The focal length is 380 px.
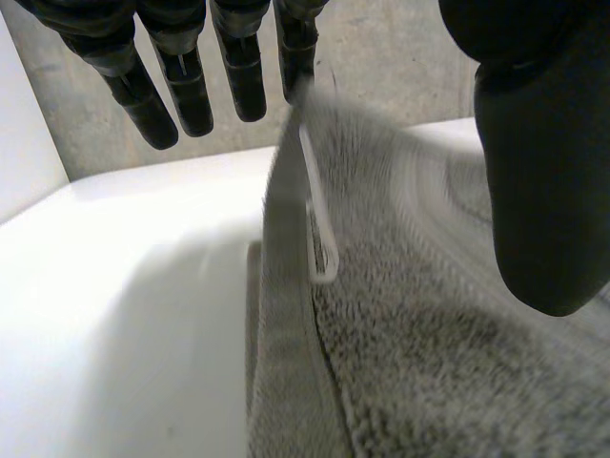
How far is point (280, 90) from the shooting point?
19.66 inches

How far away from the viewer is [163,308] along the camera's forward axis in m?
0.191

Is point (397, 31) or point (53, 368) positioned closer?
point (53, 368)

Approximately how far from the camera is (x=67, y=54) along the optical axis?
0.453m

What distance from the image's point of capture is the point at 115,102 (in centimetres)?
48.2

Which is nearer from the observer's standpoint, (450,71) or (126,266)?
(126,266)

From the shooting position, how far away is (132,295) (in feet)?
0.674

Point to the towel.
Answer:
(428, 362)

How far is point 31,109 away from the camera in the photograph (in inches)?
17.39

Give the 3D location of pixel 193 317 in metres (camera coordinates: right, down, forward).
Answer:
(-0.055, 0.041, 0.182)

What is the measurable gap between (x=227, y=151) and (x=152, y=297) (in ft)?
1.160

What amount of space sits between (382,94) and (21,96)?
44.6 cm

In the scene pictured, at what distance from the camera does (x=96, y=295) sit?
0.688 feet

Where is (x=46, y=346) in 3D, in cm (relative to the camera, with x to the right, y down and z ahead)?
(-12.0, 5.3, 17.1)

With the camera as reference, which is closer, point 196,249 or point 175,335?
point 175,335

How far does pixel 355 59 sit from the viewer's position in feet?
1.632

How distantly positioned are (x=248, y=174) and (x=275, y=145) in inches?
4.89

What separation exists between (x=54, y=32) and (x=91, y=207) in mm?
241
